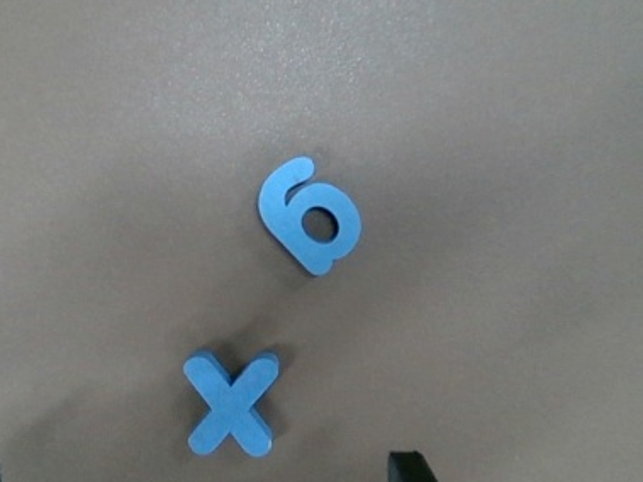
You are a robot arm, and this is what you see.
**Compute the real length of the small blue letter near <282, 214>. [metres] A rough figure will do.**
0.03 m.

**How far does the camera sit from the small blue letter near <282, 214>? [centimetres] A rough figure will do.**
19 cm or so.

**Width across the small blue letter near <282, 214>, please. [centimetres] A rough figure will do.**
It measures about 2 cm.

